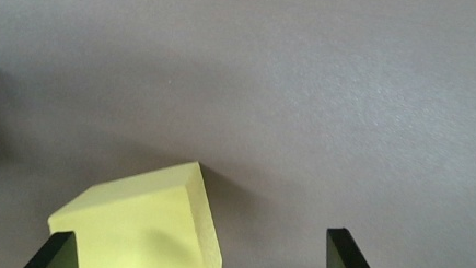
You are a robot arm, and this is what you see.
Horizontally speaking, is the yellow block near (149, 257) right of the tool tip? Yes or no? no
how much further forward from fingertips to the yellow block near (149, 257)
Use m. ~0.018 m
